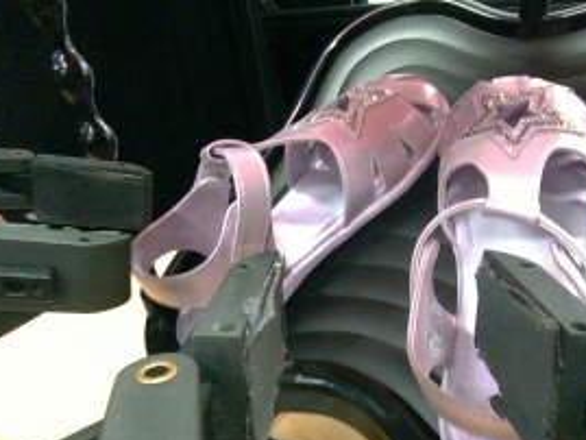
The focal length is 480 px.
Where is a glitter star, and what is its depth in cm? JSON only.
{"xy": [519, 114], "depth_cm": 18.7}
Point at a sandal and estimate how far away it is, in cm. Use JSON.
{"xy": [360, 147], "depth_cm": 21.2}
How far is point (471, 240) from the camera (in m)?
0.20
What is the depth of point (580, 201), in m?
0.19
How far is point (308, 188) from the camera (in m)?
0.26
